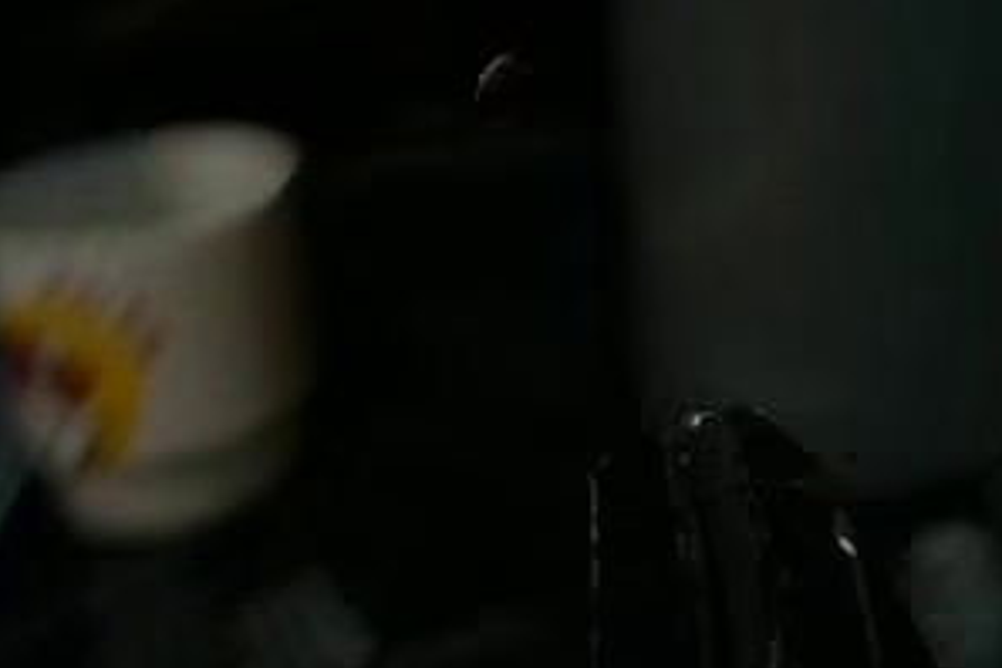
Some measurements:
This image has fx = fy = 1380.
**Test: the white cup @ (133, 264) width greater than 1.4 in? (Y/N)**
Y.

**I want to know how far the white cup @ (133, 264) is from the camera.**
About 30.4 cm.

